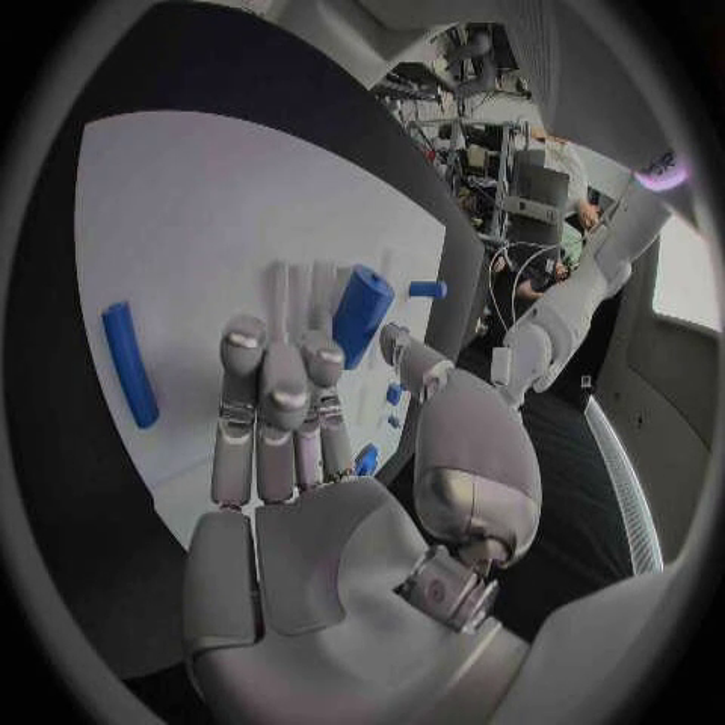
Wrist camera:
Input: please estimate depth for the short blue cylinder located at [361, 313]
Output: 137 mm
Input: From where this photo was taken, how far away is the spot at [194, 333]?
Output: 91 mm
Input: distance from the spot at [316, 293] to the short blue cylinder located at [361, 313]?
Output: 37 mm
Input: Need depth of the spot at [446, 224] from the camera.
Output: 273 mm
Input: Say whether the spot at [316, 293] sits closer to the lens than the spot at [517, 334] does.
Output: yes
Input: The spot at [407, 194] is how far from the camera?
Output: 182 mm
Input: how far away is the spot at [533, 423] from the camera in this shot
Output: 1514 mm
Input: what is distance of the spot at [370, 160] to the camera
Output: 136 mm
